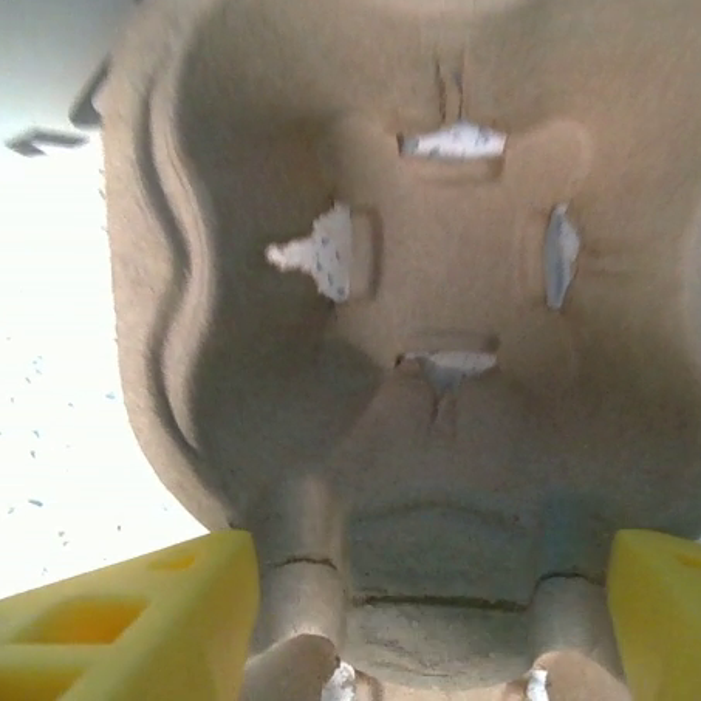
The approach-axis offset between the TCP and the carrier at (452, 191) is 6.0 cm.
